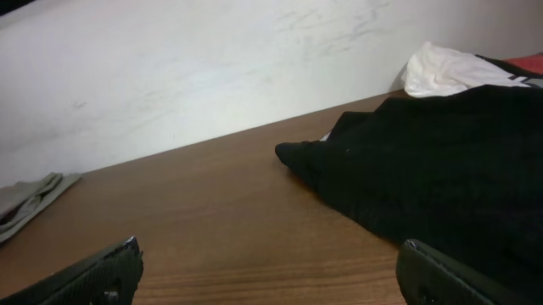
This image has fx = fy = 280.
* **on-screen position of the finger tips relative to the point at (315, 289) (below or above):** Above
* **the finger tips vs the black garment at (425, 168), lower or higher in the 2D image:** Lower
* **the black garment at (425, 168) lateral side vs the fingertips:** Right
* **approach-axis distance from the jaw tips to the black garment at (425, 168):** 9 inches
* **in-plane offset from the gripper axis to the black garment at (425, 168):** 7 inches right and 3 inches down
